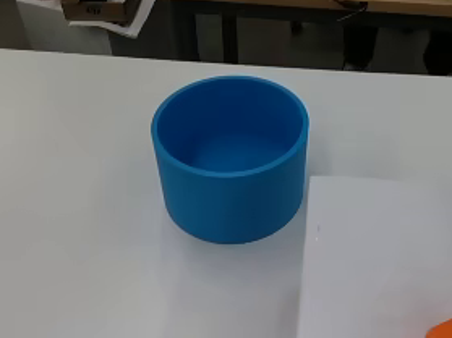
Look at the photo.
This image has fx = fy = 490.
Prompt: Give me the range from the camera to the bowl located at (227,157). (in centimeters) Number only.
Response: 60.7

